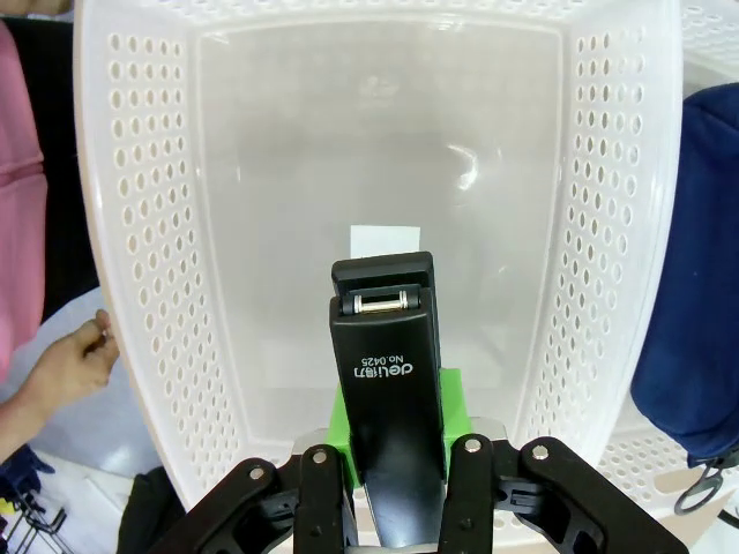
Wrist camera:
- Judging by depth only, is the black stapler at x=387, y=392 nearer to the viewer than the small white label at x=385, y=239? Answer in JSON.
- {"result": true}
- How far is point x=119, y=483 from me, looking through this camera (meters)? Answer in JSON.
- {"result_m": 1.683}
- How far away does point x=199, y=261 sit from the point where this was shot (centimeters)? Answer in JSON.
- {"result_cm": 20.8}
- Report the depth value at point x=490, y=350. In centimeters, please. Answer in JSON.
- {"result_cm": 23.7}
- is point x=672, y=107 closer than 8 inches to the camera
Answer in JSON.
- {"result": true}
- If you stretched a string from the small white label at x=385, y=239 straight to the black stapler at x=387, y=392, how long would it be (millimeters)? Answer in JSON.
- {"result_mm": 113}
